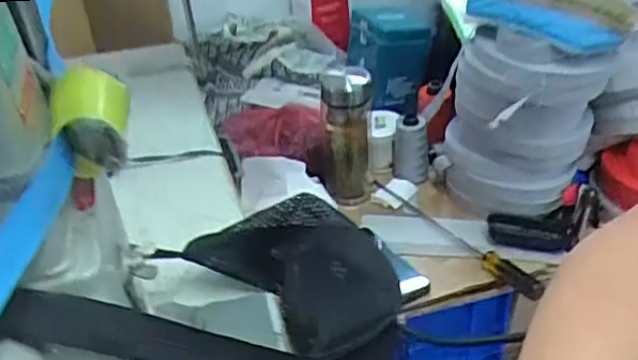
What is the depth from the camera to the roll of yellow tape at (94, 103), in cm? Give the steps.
Edges: (88, 65), (88, 178)
Real size across the view ≈ 6.3 cm
Size in the image = 178 − 65 = 113 px
Focal length ≈ 670 px
Depth = focal length × real size ÷ size in the image = 670 × 6.3 ÷ 113 = 37.4 cm
